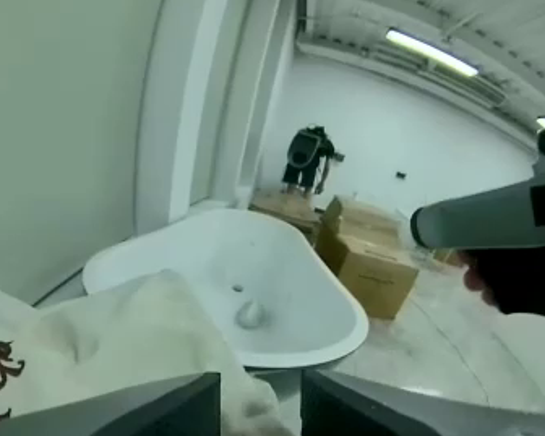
**Question:** Need depth of the spot at pixel (313, 99) from the camera.
**Answer:** Roughly 3.77 m

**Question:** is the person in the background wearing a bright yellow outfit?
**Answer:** no, their clothes are dark

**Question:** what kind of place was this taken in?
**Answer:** it's an indoor room with white walls, a shiny pale floor and strip lights on the ceiling.

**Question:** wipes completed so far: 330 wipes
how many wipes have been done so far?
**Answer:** 330 wipes have been done so far.

**Question:** Please verify whether the lens is less than 0.8 m from the spot at pixel (255, 80).
**Answer:** Nope

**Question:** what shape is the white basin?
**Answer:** it's a rounded oval with a hollow inside.

**Question:** How far is the oval white tub at pixel (237, 277) from where the picture was taken?
**Answer:** Roughly 1.42 m

**Question:** Please tell me the depth of the spot at pixel (286, 252) as seen from the camera.
**Answer:** Roughly 1.32 m

